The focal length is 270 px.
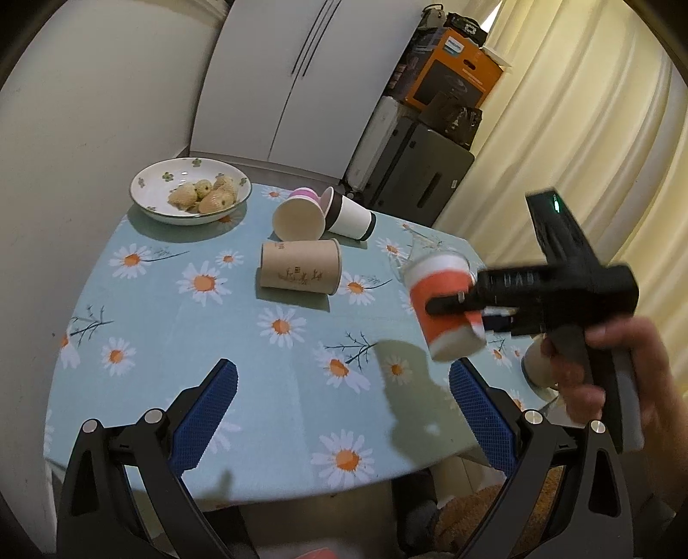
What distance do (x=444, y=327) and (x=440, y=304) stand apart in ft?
0.066

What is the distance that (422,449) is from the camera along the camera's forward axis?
23.5 centimetres

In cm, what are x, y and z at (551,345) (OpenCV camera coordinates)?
(15.5, 4.3, 15.2)

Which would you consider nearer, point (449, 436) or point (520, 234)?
point (449, 436)

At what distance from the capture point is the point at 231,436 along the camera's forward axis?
7.12 inches

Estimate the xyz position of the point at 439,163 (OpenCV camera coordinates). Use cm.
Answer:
(45.6, -60.7, 113.8)

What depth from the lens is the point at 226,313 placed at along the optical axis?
262 mm

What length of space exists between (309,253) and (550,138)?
1246 millimetres

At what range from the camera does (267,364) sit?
24.2cm

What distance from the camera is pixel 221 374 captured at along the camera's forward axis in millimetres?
94

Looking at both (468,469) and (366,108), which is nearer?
(468,469)

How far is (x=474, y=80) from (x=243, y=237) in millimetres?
1470

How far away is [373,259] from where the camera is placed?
0.443 meters

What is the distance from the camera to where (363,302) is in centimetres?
36.0

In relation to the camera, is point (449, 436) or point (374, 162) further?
point (374, 162)

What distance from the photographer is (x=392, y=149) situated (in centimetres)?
123.6

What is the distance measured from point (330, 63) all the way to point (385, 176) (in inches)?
29.13

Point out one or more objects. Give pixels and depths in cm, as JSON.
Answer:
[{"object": "black-banded white cup", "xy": [351, 214], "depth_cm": 41.2}, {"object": "pink cup", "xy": [300, 214], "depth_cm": 35.7}, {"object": "brown cup", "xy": [298, 267], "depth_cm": 28.5}, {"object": "daisy tablecloth", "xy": [171, 326], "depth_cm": 22.2}]
